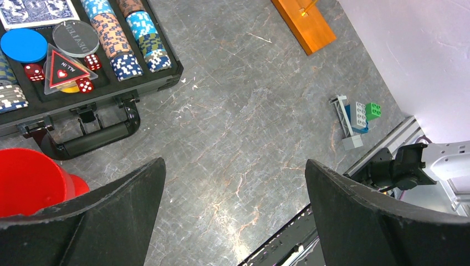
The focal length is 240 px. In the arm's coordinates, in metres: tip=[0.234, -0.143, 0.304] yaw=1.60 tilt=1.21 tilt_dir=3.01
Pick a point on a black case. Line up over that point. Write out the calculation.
Black case: at (30, 120)
Spot straight below the gripper: (171, 192)
Gap right in the picture: about -0.195 m
Gap up in the picture: about 0.084 m
Picture right, in the arm's axes = (cos(yaw), sin(yaw)) = (cos(1.60), sin(1.60)) = (-0.029, 1.000)
Picture up, in the arm's axes = (-sin(yaw), cos(yaw)) = (-1.000, -0.029)
Move = gap right * picture right + gap up * picture up = -0.195 * (-0.029, 1.000) + 0.084 * (-1.000, -0.029) = (-0.078, -0.197) m
Target = tip + move = (0.234, -0.143) + (-0.078, -0.197) = (0.156, -0.340) m
Length of the move = sqrt((-0.078)^2 + (-0.197)^2) = 0.212 m
Lined up already (within 0.02 m)? 0.212 >= 0.02, so no
